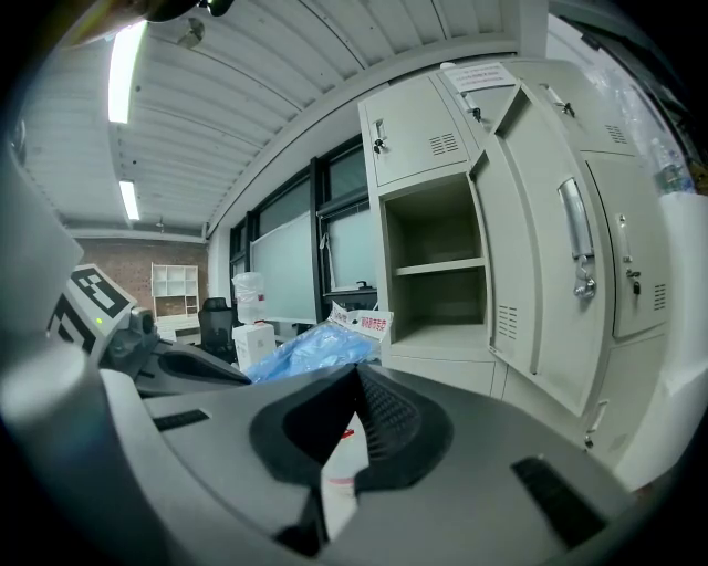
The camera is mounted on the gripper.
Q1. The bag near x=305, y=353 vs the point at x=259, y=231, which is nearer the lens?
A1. The bag near x=305, y=353.

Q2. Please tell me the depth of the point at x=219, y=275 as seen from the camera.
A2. About 299.3cm.

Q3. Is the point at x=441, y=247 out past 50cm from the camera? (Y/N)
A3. Y.

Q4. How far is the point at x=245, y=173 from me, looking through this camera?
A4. About 199.3cm.

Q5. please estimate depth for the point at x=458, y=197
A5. About 45.7cm.

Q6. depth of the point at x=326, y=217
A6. About 158.1cm.

